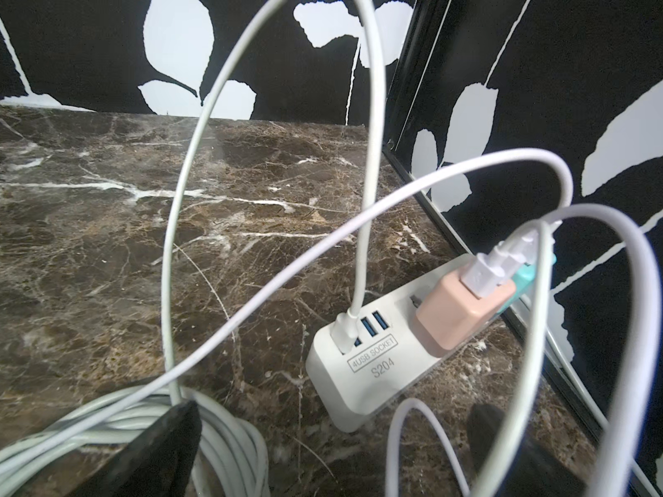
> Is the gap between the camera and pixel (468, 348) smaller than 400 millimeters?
yes
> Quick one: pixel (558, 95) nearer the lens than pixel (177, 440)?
no
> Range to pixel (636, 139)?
215 millimeters
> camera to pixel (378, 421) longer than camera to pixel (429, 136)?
no
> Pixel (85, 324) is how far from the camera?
167 millimeters
